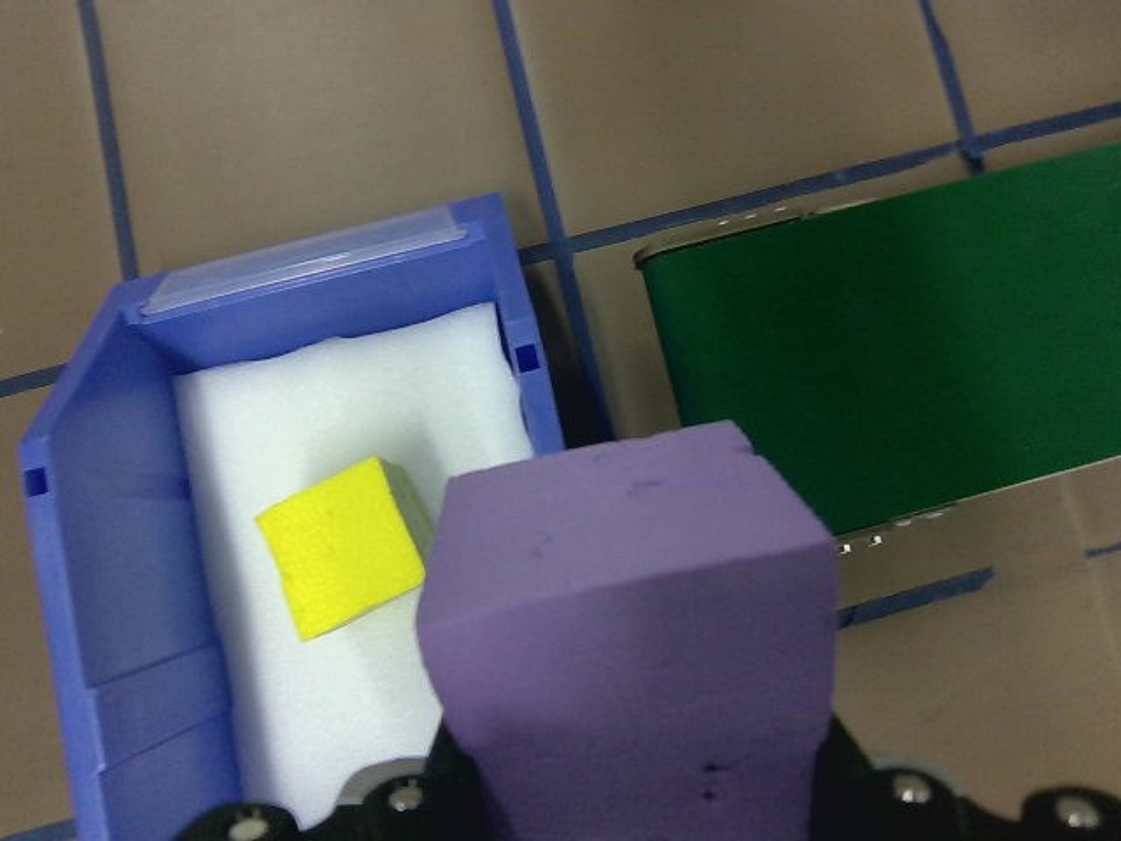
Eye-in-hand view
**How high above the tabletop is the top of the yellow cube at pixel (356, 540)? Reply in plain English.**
It reaches 0.094 metres.

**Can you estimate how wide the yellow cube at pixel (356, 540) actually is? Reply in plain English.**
Maybe 0.068 metres.

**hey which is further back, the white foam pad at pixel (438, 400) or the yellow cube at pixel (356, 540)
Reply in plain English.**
The white foam pad is the more distant one.

